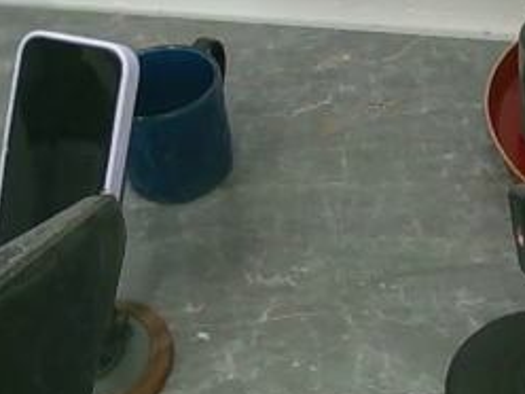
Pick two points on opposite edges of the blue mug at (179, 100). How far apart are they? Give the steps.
Physical size ~ 11.6 cm
Endpoints: (179, 45), (179, 202)
Apparent size = 202 - 45 = 157 px
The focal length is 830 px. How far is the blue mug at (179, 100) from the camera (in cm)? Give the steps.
Depth = focal length * physical size / apparent size = 830 * 11.6 / 157 = 61.3 cm
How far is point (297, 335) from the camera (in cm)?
50.9
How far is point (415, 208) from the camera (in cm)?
58.8
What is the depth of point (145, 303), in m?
0.536
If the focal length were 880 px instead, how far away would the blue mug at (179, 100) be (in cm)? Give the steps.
Depth = focal length * physical size / apparent size = 880 * 11.6 / 157 = 65.0 cm
